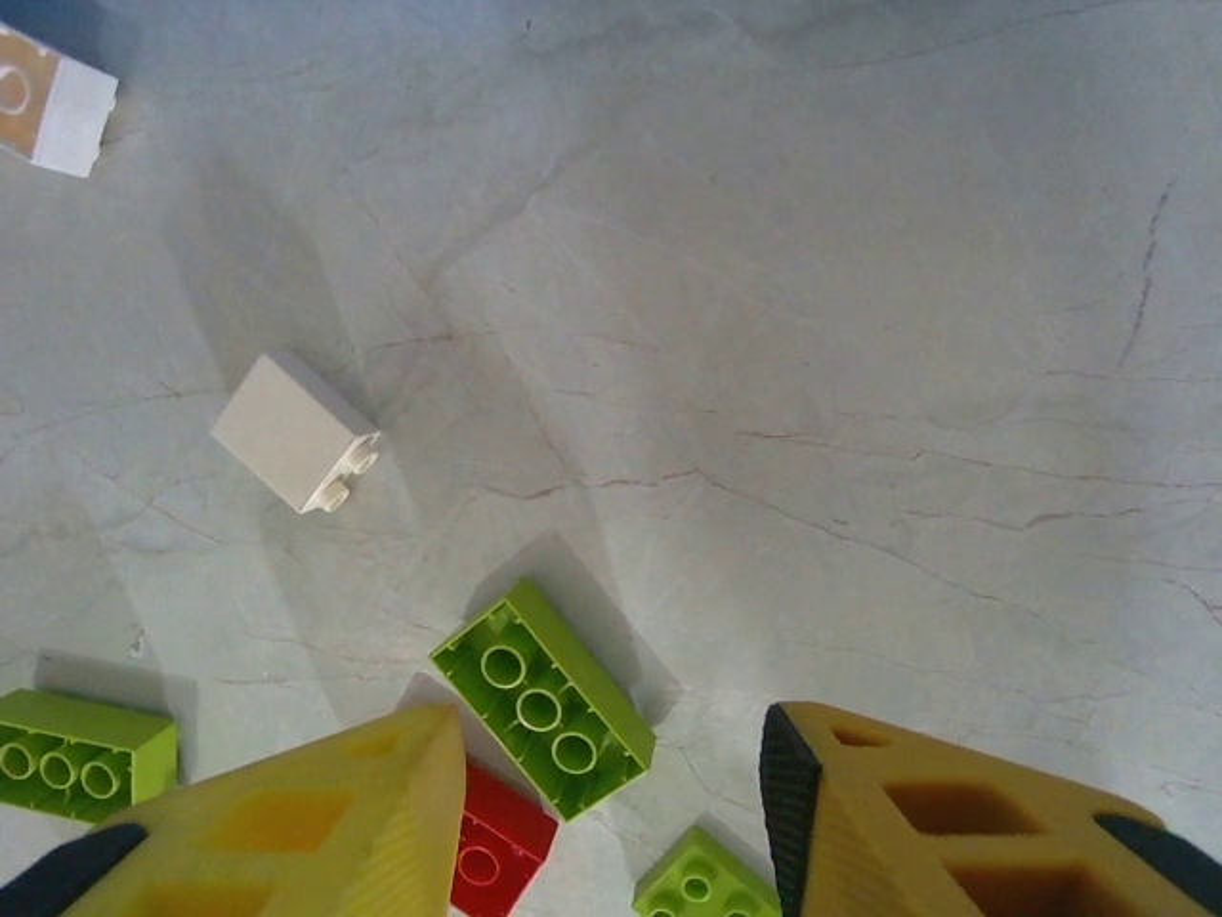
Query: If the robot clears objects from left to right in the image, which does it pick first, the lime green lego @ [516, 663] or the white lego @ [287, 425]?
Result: the white lego
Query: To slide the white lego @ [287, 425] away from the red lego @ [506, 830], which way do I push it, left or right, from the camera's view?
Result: left
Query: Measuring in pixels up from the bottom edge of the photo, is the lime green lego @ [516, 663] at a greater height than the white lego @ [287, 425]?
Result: no
